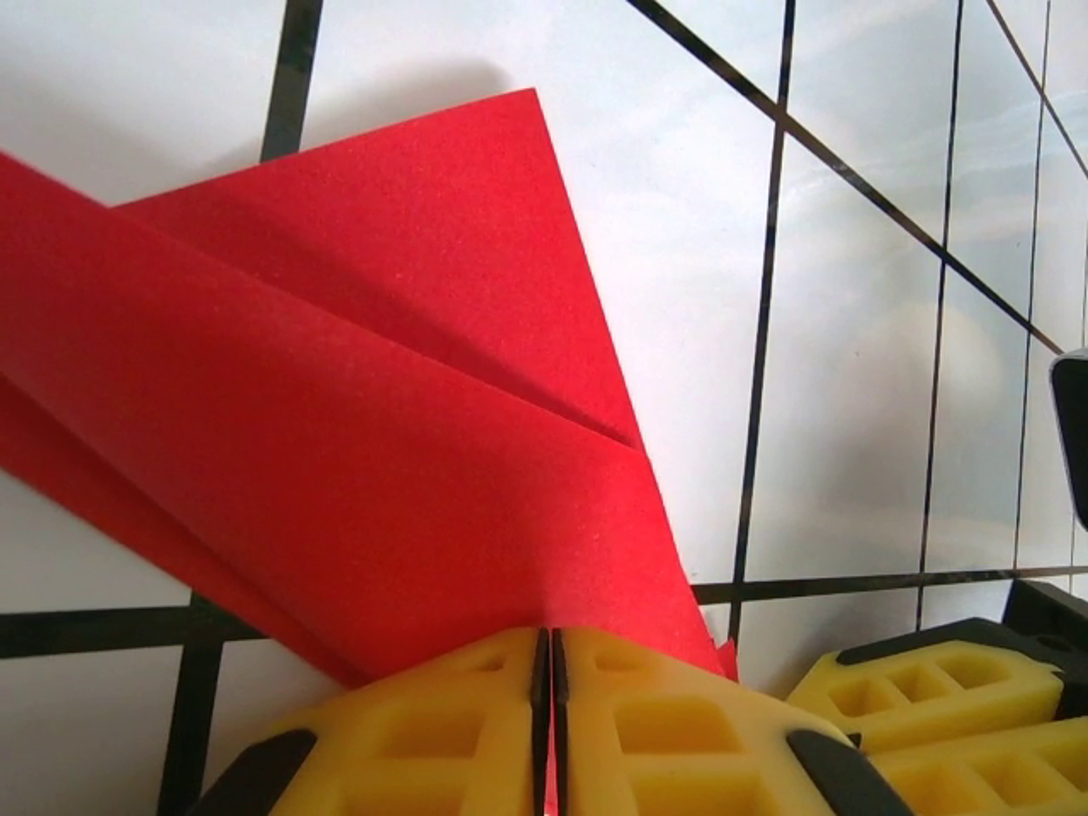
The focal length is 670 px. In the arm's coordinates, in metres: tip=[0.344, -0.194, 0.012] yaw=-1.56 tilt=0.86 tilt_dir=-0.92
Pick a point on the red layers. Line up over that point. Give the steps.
Red layers: pixel (376, 427)
Where the gripper would land: (524, 646)
Offset right in the image ≈ -0.027 m
Offset up in the image ≈ 0.032 m
Image right, in the arm's axes = (cos(yaw), sin(yaw)) = (cos(-1.56), sin(-1.56)) = (0.011, -1.000)
Image up, in the arm's axes = (-sin(yaw), cos(yaw)) = (1.000, 0.011)
Move = offset right * image right + offset up * image up = -0.027 * (0.011, -1.000) + 0.032 * (1.000, 0.011) = (0.032, 0.027) m
Target = tip + move = (0.344, -0.194) + (0.032, 0.027) = (0.376, -0.167) m
Distance to move = sqrt(0.032^2 + 0.027^2) = 0.042 m
Lined up to begin with (within 0.02 m)? 0.042 >= 0.02, so no
